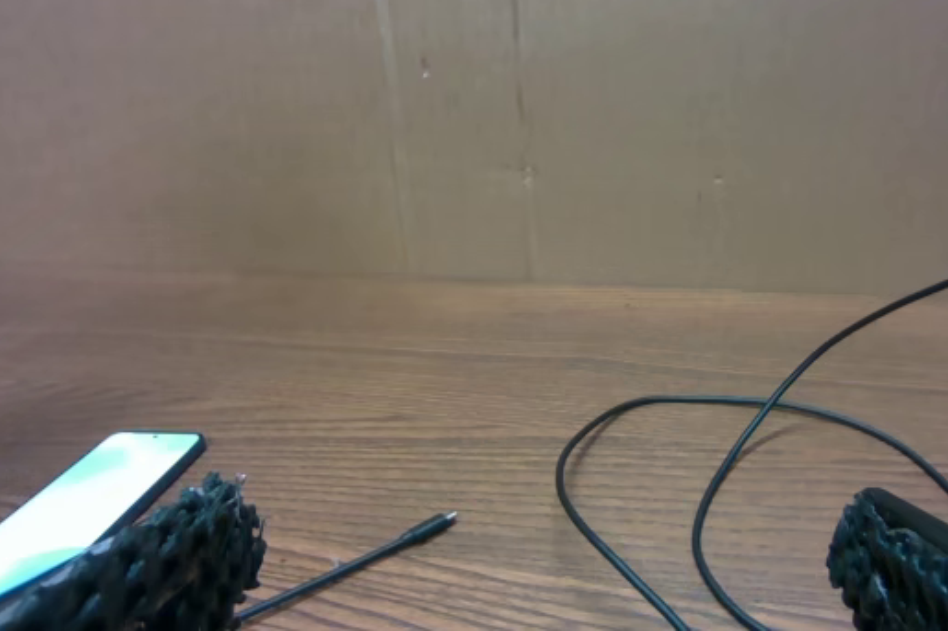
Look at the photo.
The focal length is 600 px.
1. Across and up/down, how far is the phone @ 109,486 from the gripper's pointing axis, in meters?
left: 0.288 m, then down: 0.194 m
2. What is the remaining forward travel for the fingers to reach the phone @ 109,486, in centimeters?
21.8 cm
